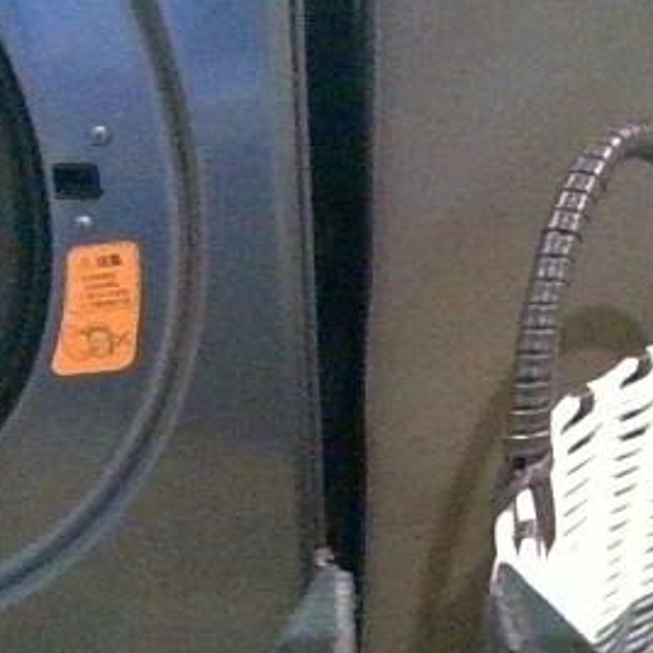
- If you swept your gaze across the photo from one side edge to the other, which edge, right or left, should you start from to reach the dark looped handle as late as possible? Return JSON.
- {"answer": "left"}
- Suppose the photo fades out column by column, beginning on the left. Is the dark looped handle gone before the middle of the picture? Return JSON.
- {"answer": "no"}
